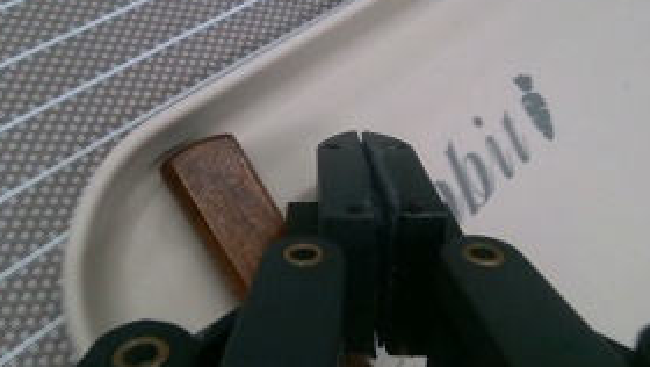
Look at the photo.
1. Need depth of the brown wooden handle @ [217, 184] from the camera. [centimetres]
Somewhere near 9.2 cm.
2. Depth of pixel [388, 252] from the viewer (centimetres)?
7.9 cm.
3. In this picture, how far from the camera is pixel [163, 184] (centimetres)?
The depth is 10.1 cm.
